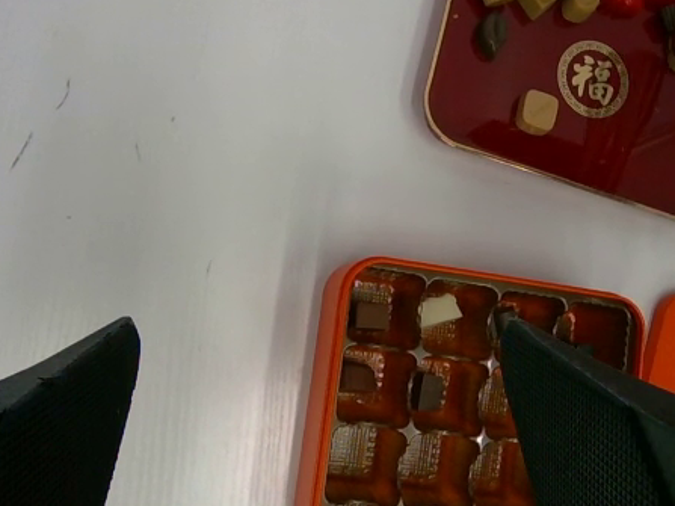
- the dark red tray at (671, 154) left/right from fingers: Right by 246 mm
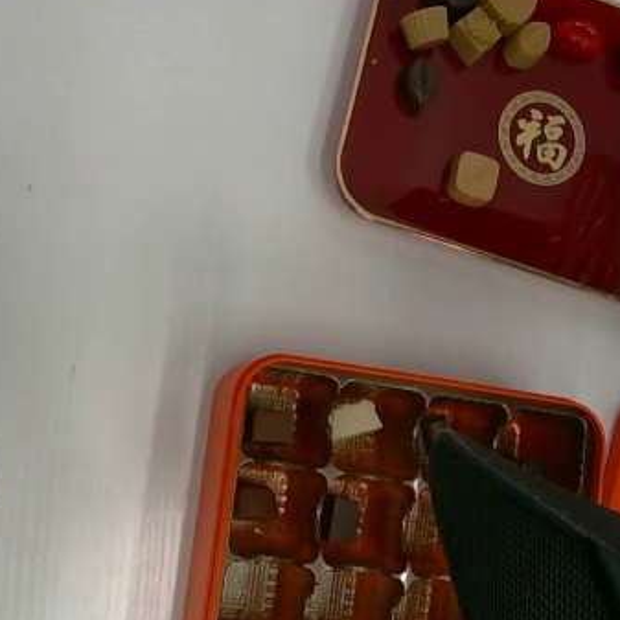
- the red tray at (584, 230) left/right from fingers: Right by 208 mm
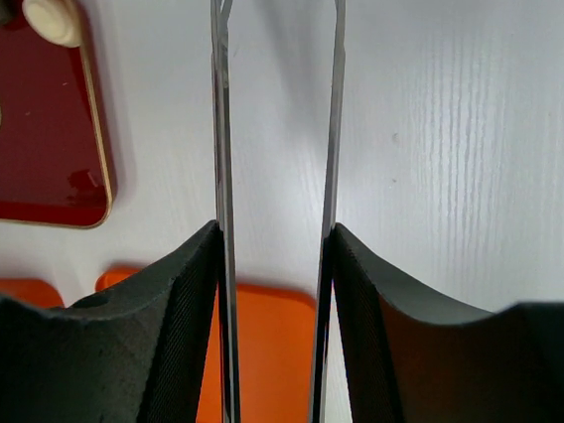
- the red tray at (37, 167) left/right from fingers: Left by 185 mm
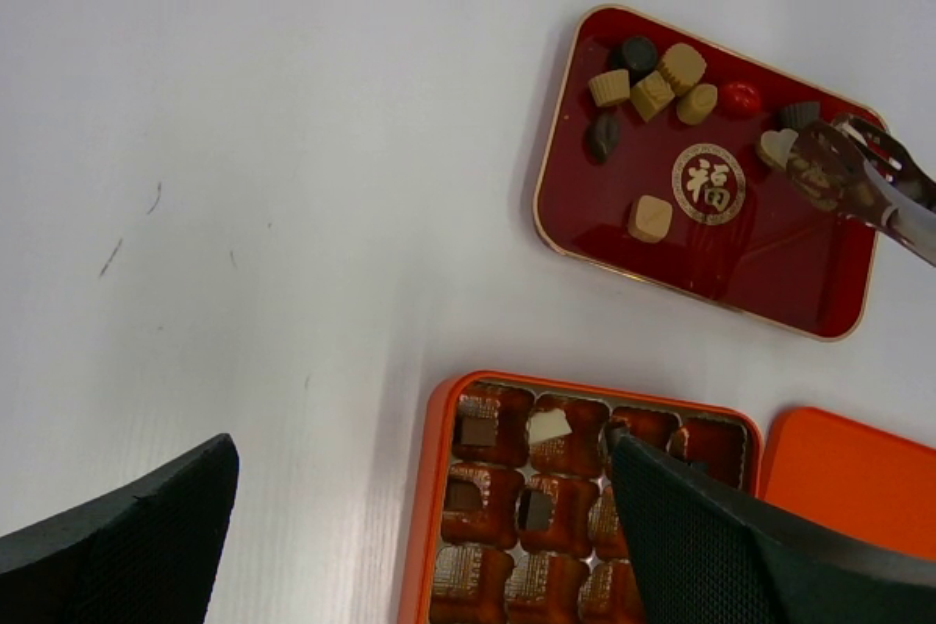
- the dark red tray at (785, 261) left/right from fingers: Right by 242 mm
